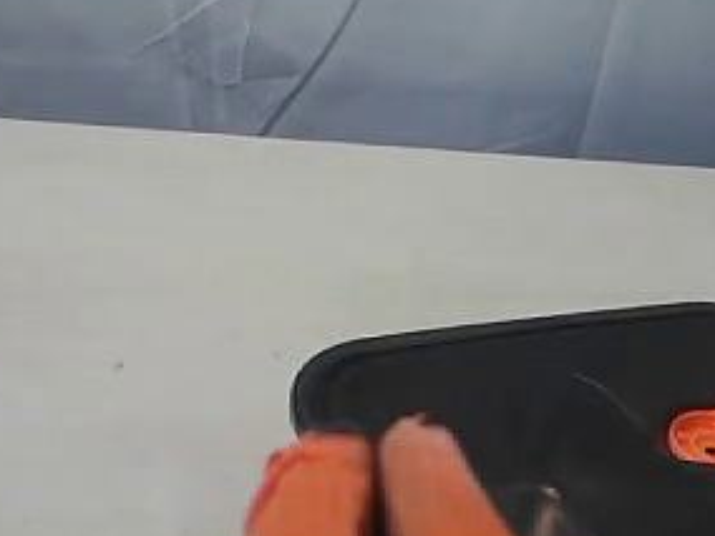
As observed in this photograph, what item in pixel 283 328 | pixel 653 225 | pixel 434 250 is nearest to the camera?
pixel 283 328

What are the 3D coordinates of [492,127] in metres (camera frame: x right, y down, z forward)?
(0.093, -0.097, 0.847)

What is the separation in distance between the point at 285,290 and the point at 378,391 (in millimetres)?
160

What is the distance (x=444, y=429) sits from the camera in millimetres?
431

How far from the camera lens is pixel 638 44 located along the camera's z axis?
2.726 ft

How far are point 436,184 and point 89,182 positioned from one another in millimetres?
195

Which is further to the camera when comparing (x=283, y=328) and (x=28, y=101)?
(x=28, y=101)

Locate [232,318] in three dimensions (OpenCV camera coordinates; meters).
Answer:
(-0.054, 0.022, 0.541)

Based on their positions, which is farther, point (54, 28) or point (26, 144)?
point (54, 28)

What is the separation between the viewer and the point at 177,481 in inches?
17.38

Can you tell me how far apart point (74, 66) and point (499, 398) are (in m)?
0.427

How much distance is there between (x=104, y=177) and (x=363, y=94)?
234 mm

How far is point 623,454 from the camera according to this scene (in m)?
0.419

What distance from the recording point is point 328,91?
81.2 centimetres

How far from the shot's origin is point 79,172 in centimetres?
64.0

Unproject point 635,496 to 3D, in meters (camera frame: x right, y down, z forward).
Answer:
(0.090, 0.074, 0.408)

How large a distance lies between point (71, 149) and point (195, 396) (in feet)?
0.743

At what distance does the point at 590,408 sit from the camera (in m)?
0.441

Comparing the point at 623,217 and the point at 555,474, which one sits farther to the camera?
the point at 623,217

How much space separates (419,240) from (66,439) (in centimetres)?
24.3

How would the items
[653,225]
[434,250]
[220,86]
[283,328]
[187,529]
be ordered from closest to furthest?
[187,529]
[283,328]
[434,250]
[653,225]
[220,86]

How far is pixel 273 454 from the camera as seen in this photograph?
0.459 meters

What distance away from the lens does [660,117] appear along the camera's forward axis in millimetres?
866
